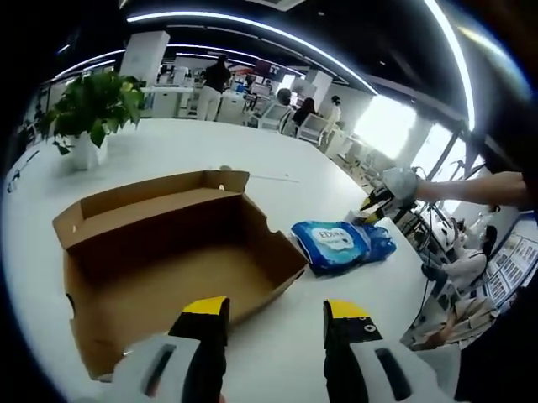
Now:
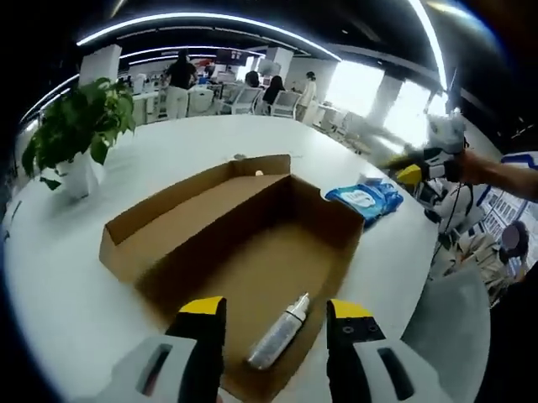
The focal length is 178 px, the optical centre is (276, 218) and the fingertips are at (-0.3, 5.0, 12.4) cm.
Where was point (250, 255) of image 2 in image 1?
[181, 265]
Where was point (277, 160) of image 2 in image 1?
[239, 177]
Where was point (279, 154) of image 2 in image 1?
[243, 171]
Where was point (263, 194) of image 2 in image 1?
[204, 207]
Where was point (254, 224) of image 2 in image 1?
[194, 236]
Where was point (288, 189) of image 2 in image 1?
[239, 209]
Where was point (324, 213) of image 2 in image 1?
[267, 244]
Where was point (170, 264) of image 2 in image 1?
[100, 245]
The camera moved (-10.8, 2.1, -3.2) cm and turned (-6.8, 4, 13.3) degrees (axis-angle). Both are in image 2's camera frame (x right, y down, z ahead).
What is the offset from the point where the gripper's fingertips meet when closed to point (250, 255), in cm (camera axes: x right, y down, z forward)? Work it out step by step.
Match in image 1: (181, 265)
Lens distortion: too large to triangulate
Depth ≈ 27.1 cm
Right of the camera ≈ -4.0 cm
Down from the camera ≈ 5.8 cm
Offset = (right, down, depth) - fingertips = (-4.0, 5.8, 27.1) - (-0.3, 5.0, 12.4) = (-3.7, 0.8, 14.7) cm
Between the fingers? no
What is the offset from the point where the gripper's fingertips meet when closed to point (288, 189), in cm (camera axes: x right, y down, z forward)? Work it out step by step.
Match in image 1: (239, 209)
Lens distortion: small
Corrected for the turn = (239, 209) rotated by (6.8, -4, -13.3) degrees = (222, 198)
Disparity in x = 222 - 288 = -66 px
Pixels from centre = 222 - 276 = -54 px
Depth = (focal length * move right - pixels from centre * move ahead) / disparity = (178 * (-10.8) - (-54) * (-3.2)) / (-66) = (-1922.4 - 172.8) / (-66) = -2095.2 / (-66) = 31.7 cm
Right of the camera = (x - centre x) * depth / focal length = (288 - 276) * 31.7 / 178 = 2.1 cm
Down from the camera = (y - centre y) * depth / focal length = (189 - 218) * 31.7 / 178 = -5.2 cm
Offset = (right, down, depth) - fingertips = (2.1, -5.2, 31.7) - (-0.3, 5.0, 12.4) = (2.4, -10.2, 19.3) cm
Between the fingers? no
